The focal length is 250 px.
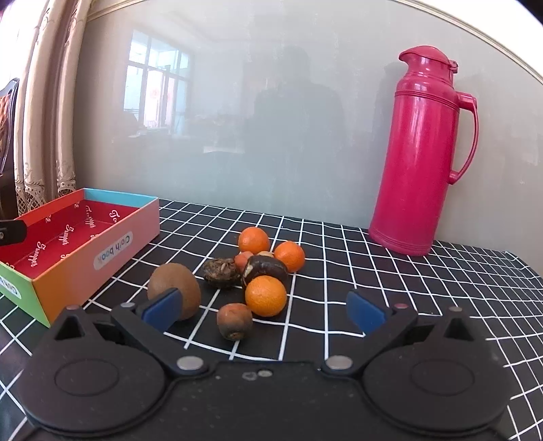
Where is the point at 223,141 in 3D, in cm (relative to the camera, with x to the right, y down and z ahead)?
(-8.9, -18.9, 51.0)

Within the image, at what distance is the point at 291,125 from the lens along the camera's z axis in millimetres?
477

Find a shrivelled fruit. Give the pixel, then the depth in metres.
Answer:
(235,321), 0.194 metres

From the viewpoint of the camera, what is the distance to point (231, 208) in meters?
0.56

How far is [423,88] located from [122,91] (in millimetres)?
663

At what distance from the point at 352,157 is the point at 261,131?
0.19 metres

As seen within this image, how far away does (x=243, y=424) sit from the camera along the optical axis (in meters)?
0.04

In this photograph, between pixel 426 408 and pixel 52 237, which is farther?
pixel 52 237

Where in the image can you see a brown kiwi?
(176,276)

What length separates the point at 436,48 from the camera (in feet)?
1.14

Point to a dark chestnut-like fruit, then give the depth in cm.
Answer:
[266, 268], 25.1 cm

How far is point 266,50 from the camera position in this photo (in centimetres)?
42.5

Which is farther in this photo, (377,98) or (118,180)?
(118,180)

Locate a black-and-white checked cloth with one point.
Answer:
(373, 271)

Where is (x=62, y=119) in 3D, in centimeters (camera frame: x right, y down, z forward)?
(-53.7, -29.4, 45.6)

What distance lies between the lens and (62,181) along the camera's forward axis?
516 mm

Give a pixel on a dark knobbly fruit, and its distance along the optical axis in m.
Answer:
[221,273], 0.264 m

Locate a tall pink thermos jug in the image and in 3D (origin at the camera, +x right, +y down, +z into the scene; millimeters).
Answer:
(421, 153), at (259, -130, 349)

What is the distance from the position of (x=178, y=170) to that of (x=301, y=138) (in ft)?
0.94

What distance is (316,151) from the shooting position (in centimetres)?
48.7

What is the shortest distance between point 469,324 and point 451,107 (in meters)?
0.41

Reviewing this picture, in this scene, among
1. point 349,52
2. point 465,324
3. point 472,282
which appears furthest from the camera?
point 349,52

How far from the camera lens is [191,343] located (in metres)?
0.19
